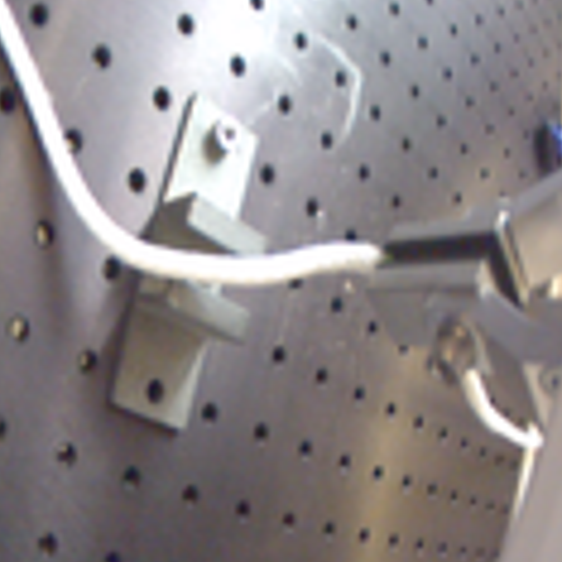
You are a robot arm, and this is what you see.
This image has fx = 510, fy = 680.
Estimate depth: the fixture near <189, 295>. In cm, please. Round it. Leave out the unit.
15
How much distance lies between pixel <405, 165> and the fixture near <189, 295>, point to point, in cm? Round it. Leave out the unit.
15
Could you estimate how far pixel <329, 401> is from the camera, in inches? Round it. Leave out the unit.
9
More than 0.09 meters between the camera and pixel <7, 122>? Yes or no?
yes
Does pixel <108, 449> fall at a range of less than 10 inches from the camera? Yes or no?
yes
